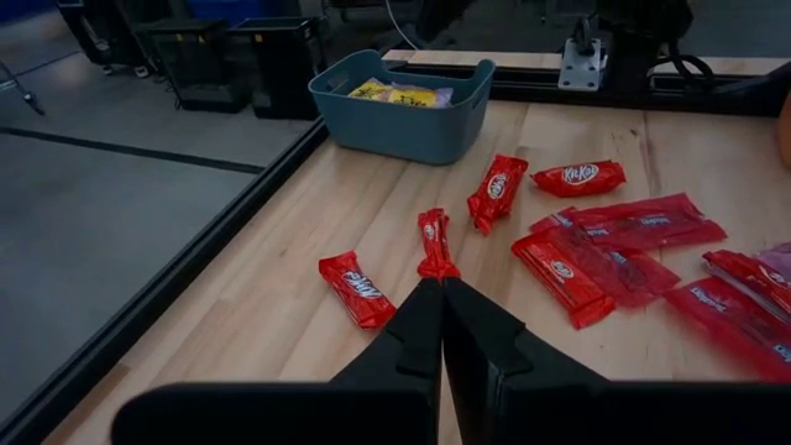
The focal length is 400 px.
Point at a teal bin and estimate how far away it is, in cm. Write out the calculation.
Location: (424, 135)
Endpoints: (314, 99), (484, 114)
Size in the image = sqrt((484 - 314)**2 + (114 - 99)**2) = 171 px
Actual size ~ 19.9 cm
Distance = focal length * actual size / size in the image = 400 * 19.9 / 171 = 46.5 cm
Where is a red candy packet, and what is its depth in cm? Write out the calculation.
Location: (368, 307)
Endpoints: (341, 300), (369, 280)
Size in the image = sqrt((369 - 341)**2 + (300 - 280)**2) = 34 px
Actual size ~ 2.8 cm
Distance = focal length * actual size / size in the image = 400 * 2.8 / 34 = 32.9 cm
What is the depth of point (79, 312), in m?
1.47
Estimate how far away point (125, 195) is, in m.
2.03
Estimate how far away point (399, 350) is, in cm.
6.6
